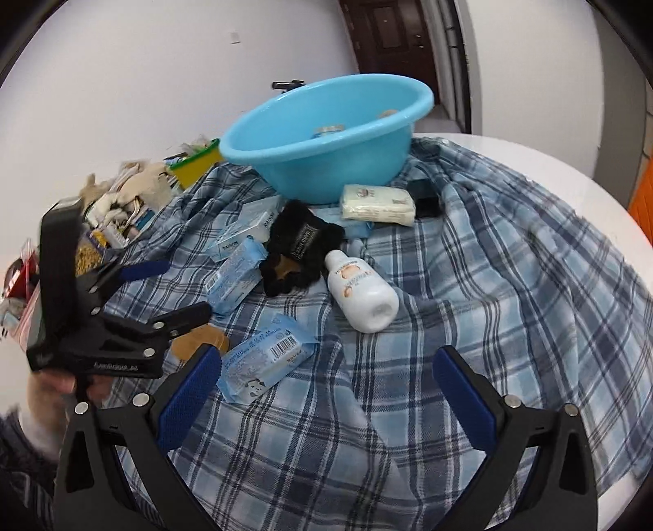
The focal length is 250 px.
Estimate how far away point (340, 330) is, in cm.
19.4
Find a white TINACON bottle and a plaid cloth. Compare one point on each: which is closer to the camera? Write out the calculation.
White TINACON bottle: at (368, 301), depth ≈ 16.5 cm
Plaid cloth: at (357, 441), depth ≈ 12.7 cm
Depths: 12.7 < 16.5
Closer: plaid cloth
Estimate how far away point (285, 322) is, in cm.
19.5
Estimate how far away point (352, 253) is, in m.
0.252
